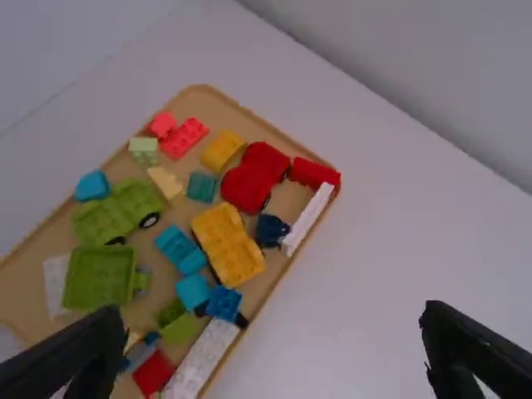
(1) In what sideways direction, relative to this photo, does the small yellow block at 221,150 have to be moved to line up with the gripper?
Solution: right
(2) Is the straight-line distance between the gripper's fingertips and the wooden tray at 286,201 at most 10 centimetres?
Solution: no
